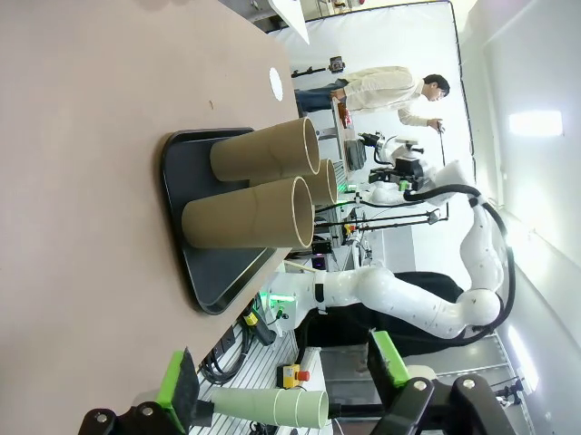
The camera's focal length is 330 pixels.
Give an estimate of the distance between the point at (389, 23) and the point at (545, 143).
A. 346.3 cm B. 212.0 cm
B
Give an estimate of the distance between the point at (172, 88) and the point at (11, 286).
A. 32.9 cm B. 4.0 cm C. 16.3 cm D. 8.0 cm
A
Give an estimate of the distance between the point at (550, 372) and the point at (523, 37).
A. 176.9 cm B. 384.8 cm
B
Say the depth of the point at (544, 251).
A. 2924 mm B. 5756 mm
A
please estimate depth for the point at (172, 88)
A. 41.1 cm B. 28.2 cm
A
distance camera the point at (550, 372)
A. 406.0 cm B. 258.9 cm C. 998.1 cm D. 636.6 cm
B
